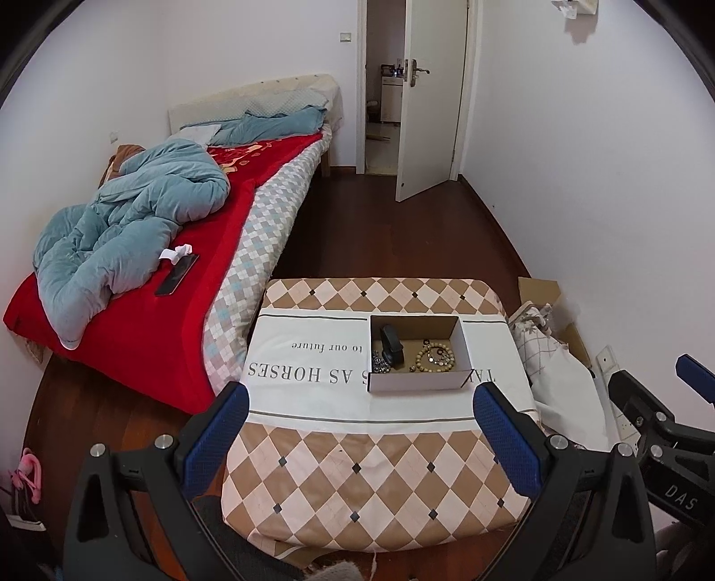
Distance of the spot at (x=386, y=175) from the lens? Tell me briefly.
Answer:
Looking through the camera, the spot at (x=386, y=175) is about 230.6 cm away.
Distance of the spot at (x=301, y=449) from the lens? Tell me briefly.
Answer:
Looking through the camera, the spot at (x=301, y=449) is about 40.0 cm away.
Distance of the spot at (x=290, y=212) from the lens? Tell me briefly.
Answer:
Looking through the camera, the spot at (x=290, y=212) is about 97.0 cm away.
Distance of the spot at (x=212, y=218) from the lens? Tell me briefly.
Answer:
Looking through the camera, the spot at (x=212, y=218) is about 80.1 cm away.
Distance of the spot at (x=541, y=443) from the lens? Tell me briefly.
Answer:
Looking through the camera, the spot at (x=541, y=443) is about 6.5 cm away.
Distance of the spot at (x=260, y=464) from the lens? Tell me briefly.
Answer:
Looking through the camera, the spot at (x=260, y=464) is about 37.7 cm away.
